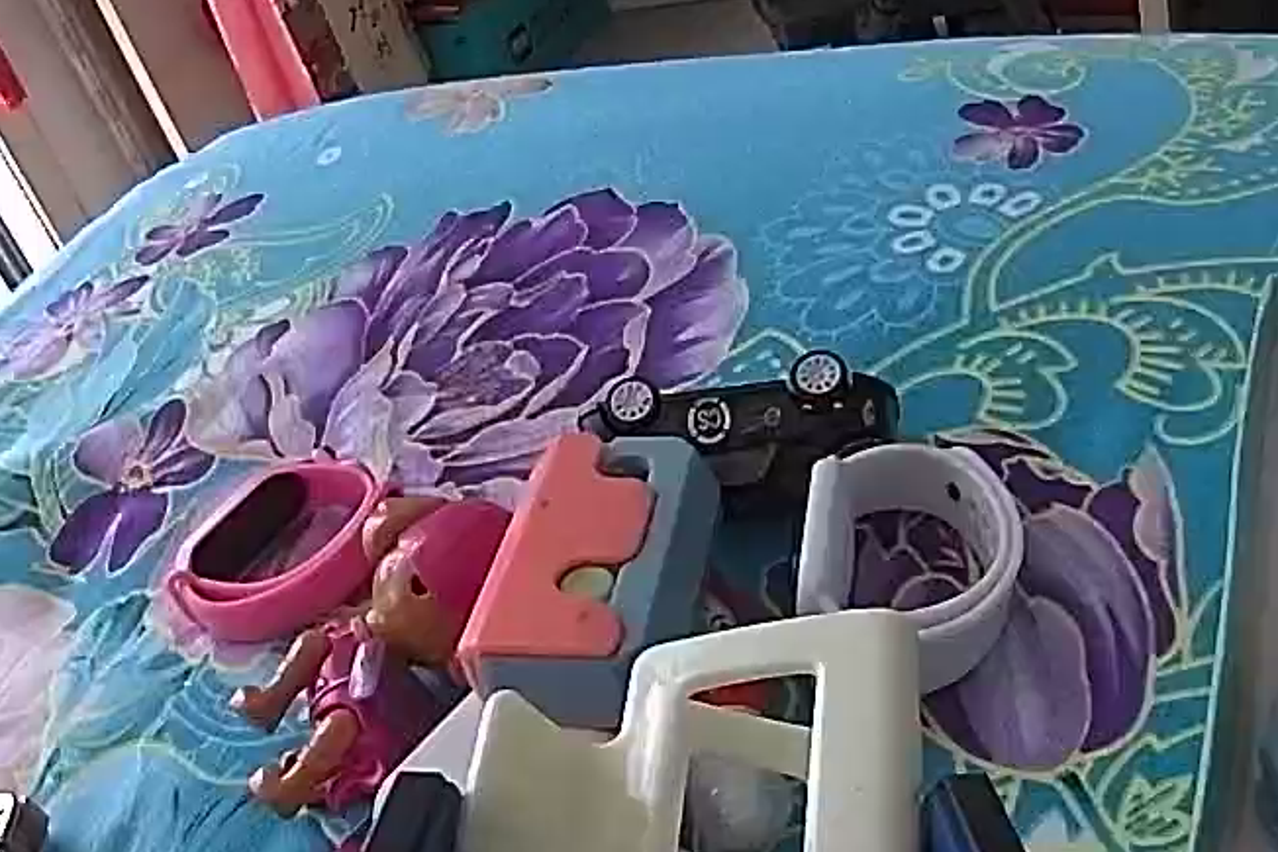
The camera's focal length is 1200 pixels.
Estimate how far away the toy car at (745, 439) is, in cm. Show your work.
Physical size ≈ 2.9 cm
Endpoints: (737, 385), (756, 513)
Apparent size = sqrt((756 - 737)^2 + (513 - 385)^2) = 129 px
Distance from the camera = focal length * physical size / apparent size = 1200 * 2.9 / 129 = 27.0 cm
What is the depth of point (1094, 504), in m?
0.257
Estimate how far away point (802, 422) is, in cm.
26.5
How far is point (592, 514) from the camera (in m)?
0.240
